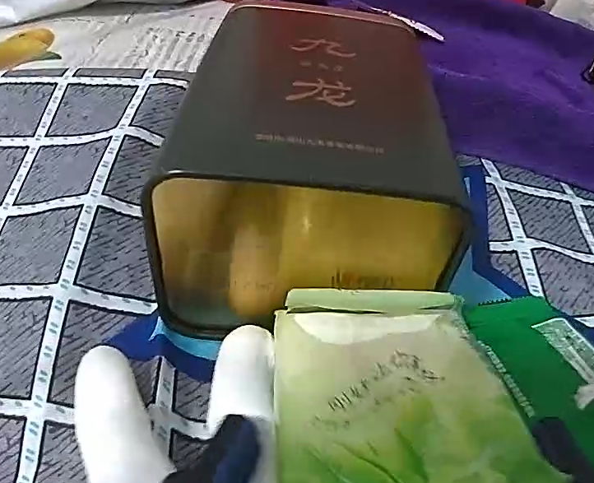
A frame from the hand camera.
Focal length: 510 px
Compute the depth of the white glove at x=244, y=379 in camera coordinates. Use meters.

Around 0.119 meters.

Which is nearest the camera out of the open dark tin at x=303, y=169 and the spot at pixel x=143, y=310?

The open dark tin at x=303, y=169 is closer to the camera.

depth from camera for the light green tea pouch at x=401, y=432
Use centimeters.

Maybe 9.4 centimeters.

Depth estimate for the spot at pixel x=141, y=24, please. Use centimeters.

Depth: 32.6 centimeters.

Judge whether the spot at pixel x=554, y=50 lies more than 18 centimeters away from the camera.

Yes.

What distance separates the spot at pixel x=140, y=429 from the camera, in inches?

It's roughly 4.2 inches from the lens.

